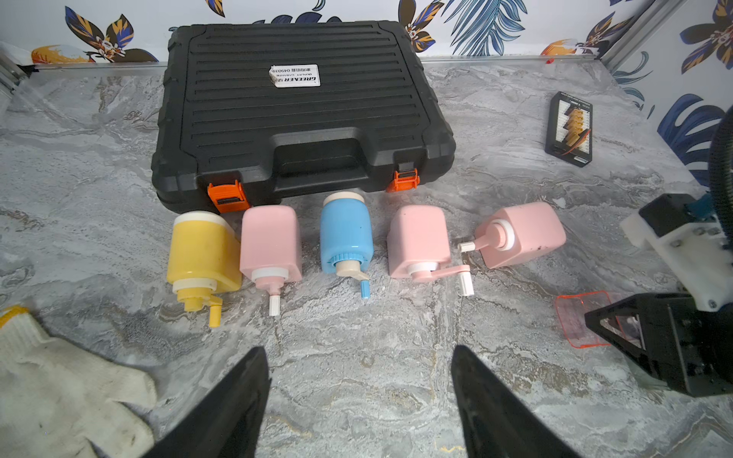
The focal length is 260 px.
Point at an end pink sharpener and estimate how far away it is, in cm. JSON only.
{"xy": [271, 261], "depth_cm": 24.2}
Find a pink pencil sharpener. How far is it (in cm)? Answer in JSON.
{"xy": [523, 231], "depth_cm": 28.5}
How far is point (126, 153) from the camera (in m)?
0.361
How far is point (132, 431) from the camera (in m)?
0.236
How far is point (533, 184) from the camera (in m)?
0.415
